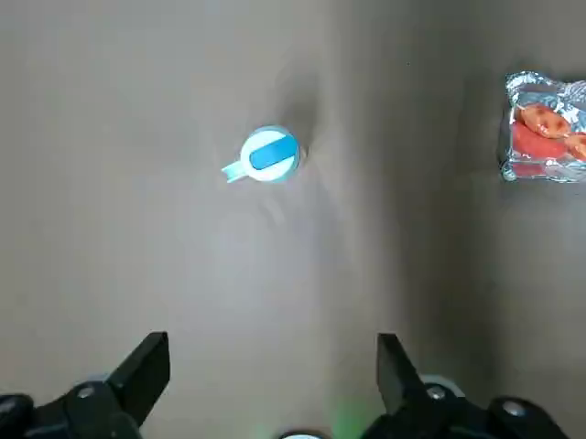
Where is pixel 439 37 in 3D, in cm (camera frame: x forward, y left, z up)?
(53.1, -21.8, 28.2)

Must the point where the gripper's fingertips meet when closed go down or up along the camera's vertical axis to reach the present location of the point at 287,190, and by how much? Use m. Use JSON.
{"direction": "up", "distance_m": 0.107}

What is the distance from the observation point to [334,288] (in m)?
0.625

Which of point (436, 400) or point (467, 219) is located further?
point (467, 219)

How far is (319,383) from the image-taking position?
66.9 centimetres

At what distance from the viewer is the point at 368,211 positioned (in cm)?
59.3

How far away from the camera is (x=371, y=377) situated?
66.3cm

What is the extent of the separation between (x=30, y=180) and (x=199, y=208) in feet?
0.950

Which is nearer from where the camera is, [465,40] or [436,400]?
[436,400]

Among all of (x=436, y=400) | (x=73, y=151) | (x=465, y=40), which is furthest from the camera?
(x=73, y=151)

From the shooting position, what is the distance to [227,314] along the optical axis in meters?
0.642

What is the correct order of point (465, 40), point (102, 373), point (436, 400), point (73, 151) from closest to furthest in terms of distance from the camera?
point (436, 400)
point (465, 40)
point (73, 151)
point (102, 373)

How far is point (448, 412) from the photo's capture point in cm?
8.8

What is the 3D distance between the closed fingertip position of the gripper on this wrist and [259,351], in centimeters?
53.7

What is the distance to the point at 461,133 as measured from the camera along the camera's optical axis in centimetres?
56.2

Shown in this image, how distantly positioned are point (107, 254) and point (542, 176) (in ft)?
2.443

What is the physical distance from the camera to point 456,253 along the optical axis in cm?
60.5

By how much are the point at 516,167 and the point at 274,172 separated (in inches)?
16.04

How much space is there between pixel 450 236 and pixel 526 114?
218 mm

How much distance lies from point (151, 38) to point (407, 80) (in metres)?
0.400

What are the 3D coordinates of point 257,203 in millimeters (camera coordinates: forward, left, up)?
(595, 61, 35)

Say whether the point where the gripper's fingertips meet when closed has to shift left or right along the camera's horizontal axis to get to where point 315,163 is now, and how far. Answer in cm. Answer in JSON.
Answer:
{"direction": "right", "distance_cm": 4.2}

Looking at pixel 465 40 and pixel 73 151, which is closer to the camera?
pixel 465 40

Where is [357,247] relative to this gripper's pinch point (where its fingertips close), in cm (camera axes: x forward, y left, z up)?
(45.1, -11.6, 1.2)

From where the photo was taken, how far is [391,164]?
1.884 ft

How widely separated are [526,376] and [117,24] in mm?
923

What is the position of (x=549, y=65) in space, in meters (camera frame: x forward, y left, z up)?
(0.537, -0.389, 0.243)
